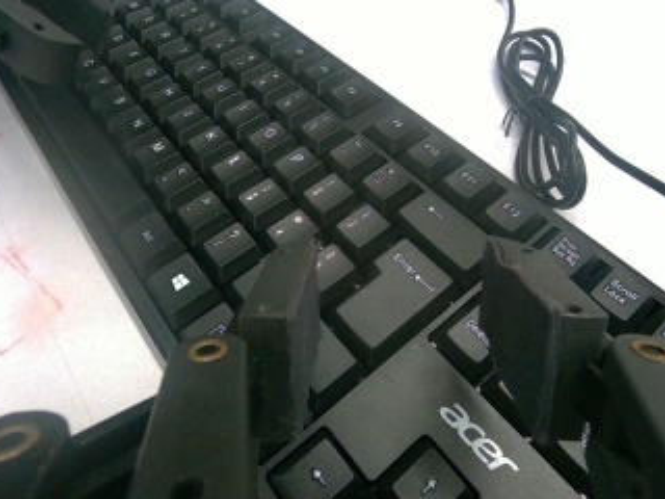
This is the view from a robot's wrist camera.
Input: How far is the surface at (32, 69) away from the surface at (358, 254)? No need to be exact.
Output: 16 cm
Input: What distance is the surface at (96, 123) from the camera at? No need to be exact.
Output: I'd estimate 20 cm.
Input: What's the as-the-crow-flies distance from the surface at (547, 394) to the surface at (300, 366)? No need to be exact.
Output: The distance is about 4 cm.
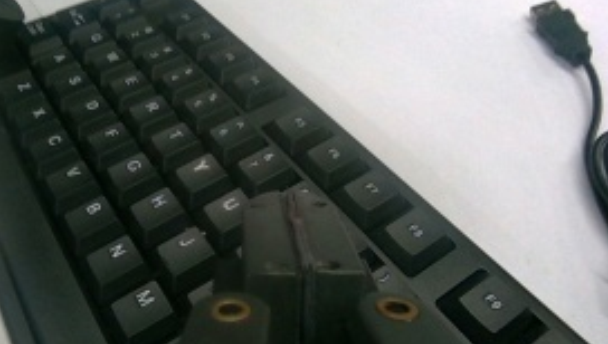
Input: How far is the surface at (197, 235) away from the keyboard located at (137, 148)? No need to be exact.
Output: 5 cm
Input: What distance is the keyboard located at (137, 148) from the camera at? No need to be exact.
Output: I'd estimate 17 cm.
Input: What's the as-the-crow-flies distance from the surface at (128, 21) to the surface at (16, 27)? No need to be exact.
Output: The distance is about 5 cm.
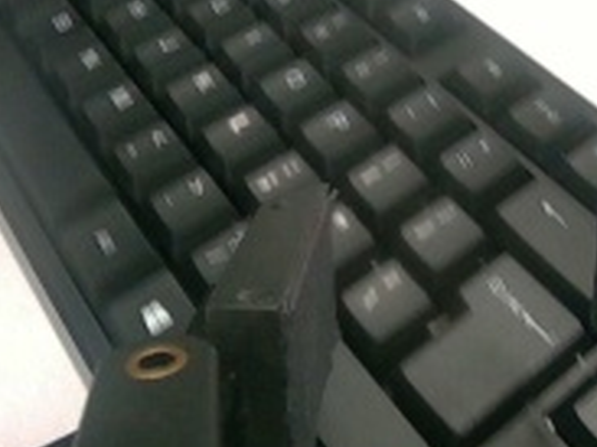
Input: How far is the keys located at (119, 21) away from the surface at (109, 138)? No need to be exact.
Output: 4 cm
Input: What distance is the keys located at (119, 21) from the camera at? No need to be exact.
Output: I'd estimate 20 cm.
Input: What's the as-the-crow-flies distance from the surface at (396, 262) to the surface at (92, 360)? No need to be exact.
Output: The distance is about 6 cm.
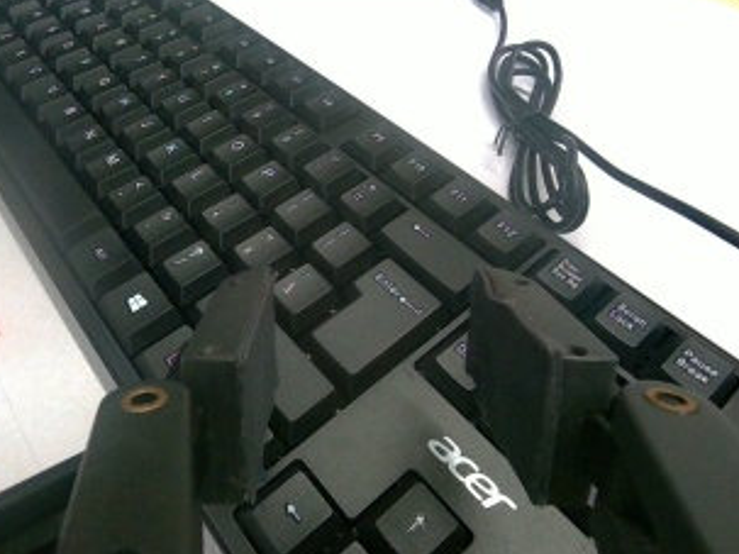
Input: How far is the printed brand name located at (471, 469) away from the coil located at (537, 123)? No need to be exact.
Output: 14 cm
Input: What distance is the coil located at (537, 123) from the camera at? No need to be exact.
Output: I'd estimate 21 cm.
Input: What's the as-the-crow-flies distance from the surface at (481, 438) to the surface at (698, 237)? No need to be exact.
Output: The distance is about 12 cm.
